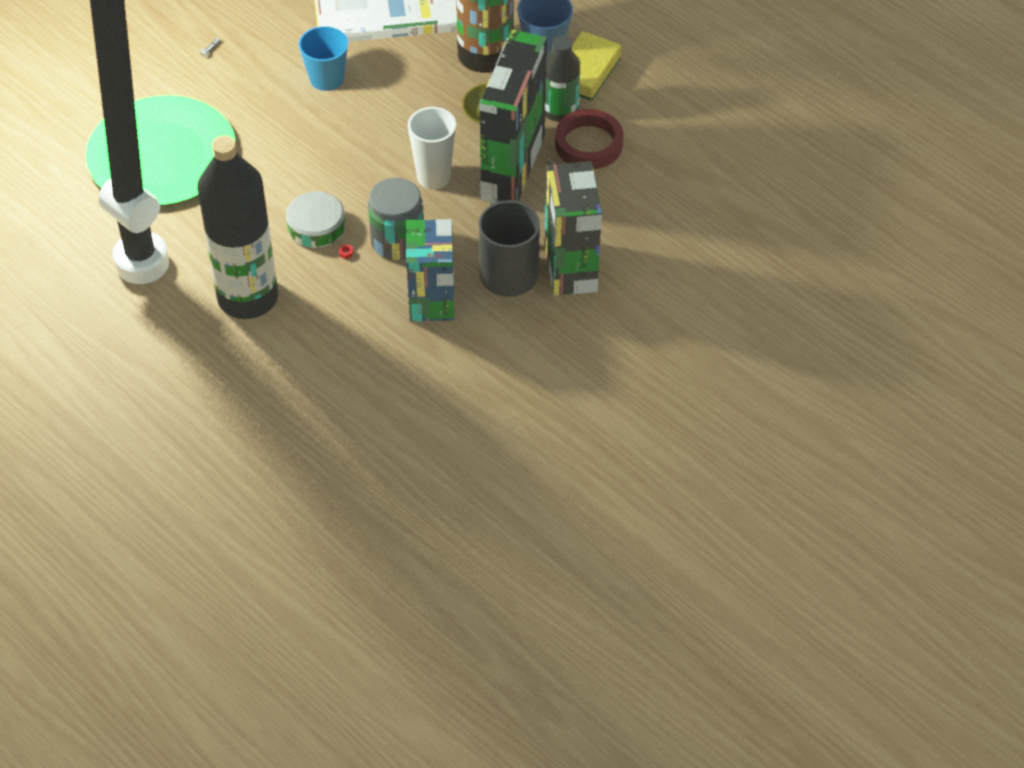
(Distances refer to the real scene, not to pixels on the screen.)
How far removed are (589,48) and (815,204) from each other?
17.33 inches

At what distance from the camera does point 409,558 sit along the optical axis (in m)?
2.65

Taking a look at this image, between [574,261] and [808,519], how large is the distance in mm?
490

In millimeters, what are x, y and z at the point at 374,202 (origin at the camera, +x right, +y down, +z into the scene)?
(-194, -255, 2881)

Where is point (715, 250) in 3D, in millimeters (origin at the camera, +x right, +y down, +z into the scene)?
(294, -193, 2960)

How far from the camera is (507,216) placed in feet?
9.49

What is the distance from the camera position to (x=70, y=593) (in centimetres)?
261.4

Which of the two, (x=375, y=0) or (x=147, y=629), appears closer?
(x=147, y=629)

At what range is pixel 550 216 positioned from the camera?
284.3 cm

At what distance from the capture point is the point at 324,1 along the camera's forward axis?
10.636 ft

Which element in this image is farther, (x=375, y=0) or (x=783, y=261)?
(x=375, y=0)

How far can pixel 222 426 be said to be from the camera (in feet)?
9.09

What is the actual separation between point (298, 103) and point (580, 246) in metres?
0.57

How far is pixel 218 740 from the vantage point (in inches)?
98.10

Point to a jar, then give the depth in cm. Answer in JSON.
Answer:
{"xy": [393, 215], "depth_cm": 286.9}

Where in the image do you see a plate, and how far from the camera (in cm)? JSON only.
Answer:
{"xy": [166, 145], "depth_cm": 307.4}

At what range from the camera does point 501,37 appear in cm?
312.3

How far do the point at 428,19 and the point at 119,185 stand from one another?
669 mm
